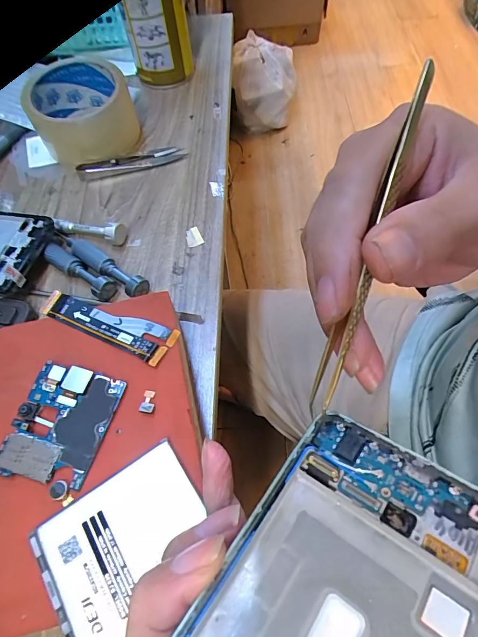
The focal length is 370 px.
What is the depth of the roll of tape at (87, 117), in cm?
37.7
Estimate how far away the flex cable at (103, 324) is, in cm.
23.3
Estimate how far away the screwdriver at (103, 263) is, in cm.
29.6
